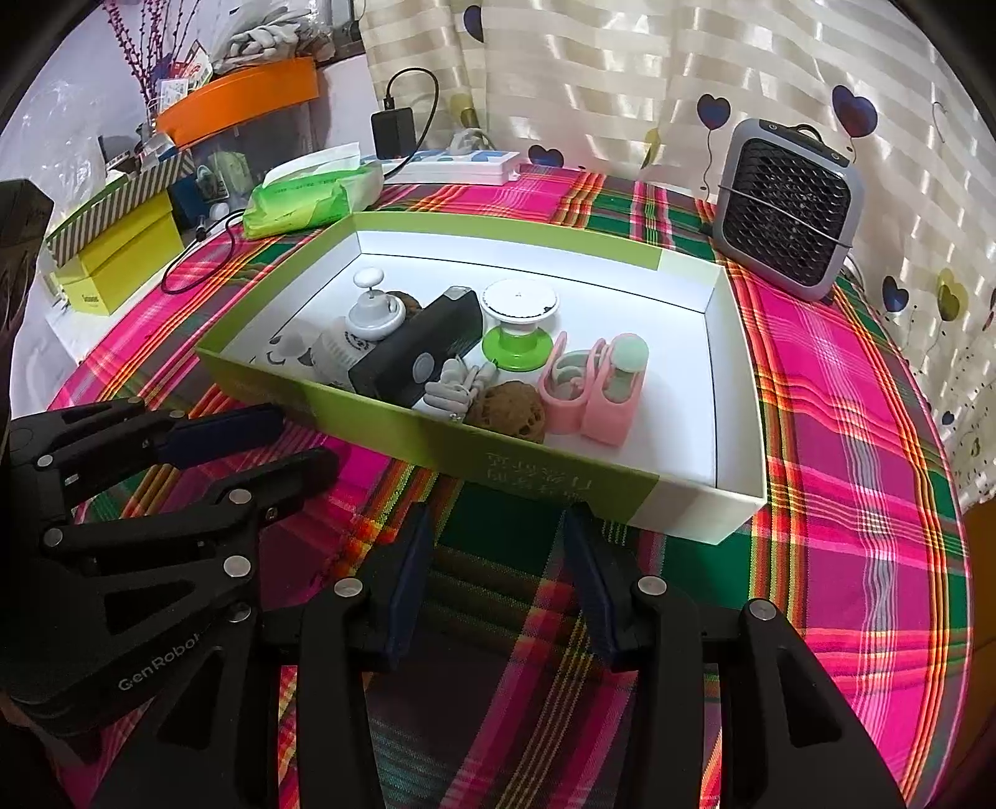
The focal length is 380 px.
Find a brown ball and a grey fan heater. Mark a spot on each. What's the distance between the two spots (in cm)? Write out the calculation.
Brown ball: at (510, 408), depth ≈ 12.7 cm
Grey fan heater: at (790, 195), depth ≈ 18.4 cm
Gap across the image ≈ 26.9 cm
Depth gap = 18.4 − 12.7 = 5.7 cm
Total distance = √(gap across the image² + depth gap²) = √(26.9² + 5.7²) = 27.5 cm
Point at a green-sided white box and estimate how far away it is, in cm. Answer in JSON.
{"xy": [645, 481], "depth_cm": 10.1}
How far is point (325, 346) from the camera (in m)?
0.146
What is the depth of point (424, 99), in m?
0.371
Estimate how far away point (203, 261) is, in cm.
29.3
